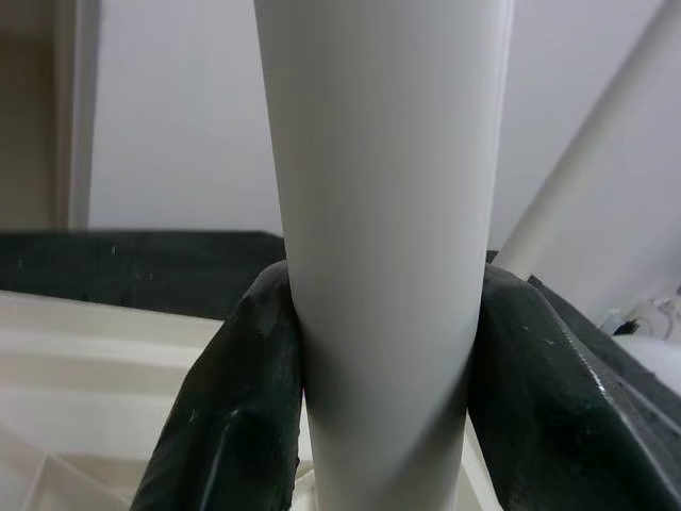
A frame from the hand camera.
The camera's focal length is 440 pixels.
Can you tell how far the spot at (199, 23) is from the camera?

I'd say 14.7 in.

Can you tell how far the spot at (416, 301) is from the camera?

I'd say 2.5 in.

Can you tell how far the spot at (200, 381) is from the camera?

I'd say 2.4 in.

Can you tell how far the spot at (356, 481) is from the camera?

I'd say 3.1 in.

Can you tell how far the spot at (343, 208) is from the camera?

I'd say 2.4 in.

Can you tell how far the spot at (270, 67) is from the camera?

I'd say 2.4 in.

